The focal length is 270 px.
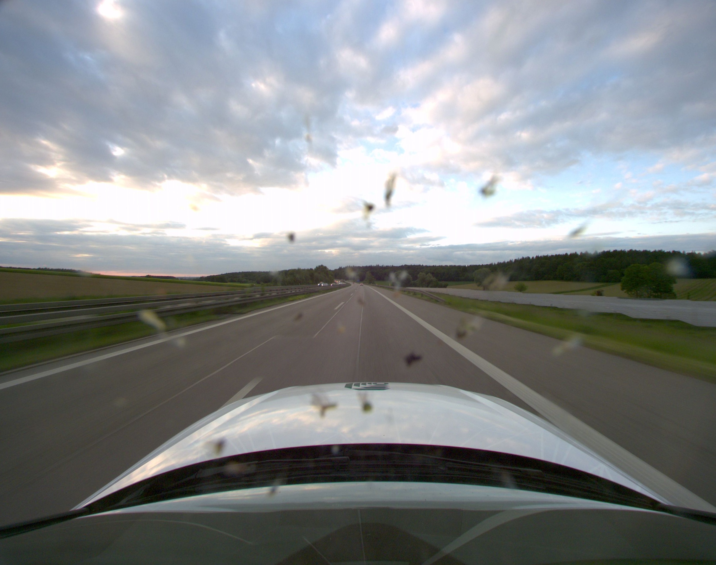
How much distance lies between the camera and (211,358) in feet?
18.3

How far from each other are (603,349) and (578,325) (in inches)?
158

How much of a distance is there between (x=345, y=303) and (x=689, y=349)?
53.3 ft

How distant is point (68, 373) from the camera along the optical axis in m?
4.73

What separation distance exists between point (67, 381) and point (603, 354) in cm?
962

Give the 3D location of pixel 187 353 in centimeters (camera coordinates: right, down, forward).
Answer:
(-391, 159, 595)

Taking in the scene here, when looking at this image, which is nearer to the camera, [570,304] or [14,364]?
[14,364]

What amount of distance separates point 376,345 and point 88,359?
612 centimetres

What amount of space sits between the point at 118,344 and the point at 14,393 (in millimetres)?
3549

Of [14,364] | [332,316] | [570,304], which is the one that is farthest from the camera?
[570,304]

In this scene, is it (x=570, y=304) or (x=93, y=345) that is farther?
(x=570, y=304)

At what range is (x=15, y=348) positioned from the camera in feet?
19.8

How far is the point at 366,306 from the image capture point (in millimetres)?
16899

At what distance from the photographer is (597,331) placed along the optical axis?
830 cm

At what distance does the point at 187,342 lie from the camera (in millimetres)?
7132

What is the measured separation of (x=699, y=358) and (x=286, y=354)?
7.89 metres

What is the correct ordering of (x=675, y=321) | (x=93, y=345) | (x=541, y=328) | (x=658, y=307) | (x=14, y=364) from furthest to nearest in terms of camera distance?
1. (x=658, y=307)
2. (x=675, y=321)
3. (x=541, y=328)
4. (x=93, y=345)
5. (x=14, y=364)

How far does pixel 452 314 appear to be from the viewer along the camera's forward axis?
12.3 meters

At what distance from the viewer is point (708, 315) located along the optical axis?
43.6 meters

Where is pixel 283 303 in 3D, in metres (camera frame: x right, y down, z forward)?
(-6.38, 1.76, 21.54)

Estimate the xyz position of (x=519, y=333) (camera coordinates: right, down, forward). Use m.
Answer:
(4.41, 1.48, 7.57)

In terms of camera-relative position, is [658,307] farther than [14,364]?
Yes

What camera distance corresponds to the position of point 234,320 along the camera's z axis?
11197mm
